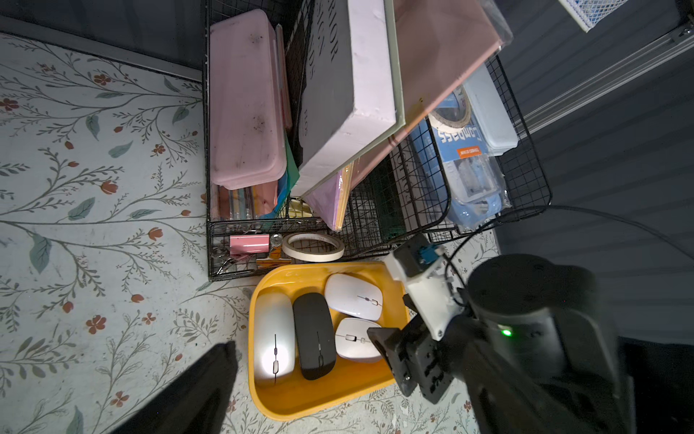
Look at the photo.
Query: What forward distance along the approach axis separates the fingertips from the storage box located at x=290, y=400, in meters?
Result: around 0.11m
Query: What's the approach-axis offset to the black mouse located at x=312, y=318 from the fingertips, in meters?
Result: around 0.19m
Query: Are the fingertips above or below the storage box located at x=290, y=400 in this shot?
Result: above
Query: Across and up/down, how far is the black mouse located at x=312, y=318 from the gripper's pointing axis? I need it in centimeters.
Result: 5cm to the left / 20cm down
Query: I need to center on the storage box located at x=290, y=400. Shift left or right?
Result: left
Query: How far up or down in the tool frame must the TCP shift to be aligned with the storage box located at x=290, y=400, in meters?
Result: 0.24m down
